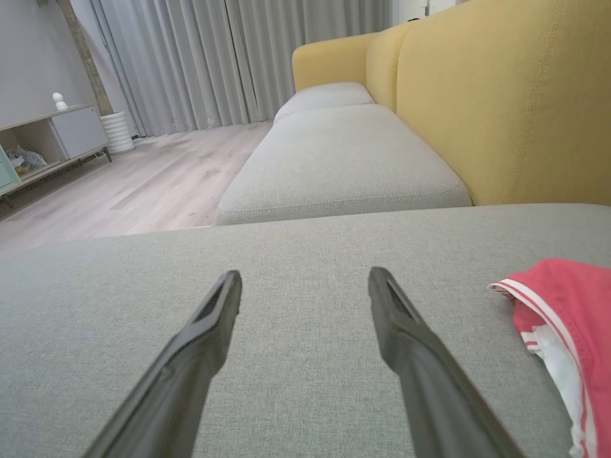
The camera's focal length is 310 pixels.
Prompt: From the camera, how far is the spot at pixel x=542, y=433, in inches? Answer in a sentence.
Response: The camera is separated from the spot at pixel x=542, y=433 by 7.4 in.

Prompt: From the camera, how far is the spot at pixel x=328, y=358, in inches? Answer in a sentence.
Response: The camera is separated from the spot at pixel x=328, y=358 by 9.9 in.

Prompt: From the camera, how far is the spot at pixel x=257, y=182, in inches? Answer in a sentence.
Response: The camera is separated from the spot at pixel x=257, y=182 by 29.3 in.

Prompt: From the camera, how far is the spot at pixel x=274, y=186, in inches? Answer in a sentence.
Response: The camera is separated from the spot at pixel x=274, y=186 by 28.3 in.

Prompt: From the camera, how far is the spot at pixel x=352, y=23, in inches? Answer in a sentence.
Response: The camera is separated from the spot at pixel x=352, y=23 by 128.8 in.

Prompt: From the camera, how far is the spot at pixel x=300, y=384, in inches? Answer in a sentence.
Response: The camera is separated from the spot at pixel x=300, y=384 by 9.3 in.

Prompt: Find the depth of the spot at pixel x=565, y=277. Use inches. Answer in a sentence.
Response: The spot at pixel x=565, y=277 lies at roughly 9.6 in from the camera.

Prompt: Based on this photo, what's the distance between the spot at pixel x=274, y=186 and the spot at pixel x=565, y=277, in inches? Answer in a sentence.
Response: The distance of the spot at pixel x=274, y=186 from the spot at pixel x=565, y=277 is about 22.3 in.

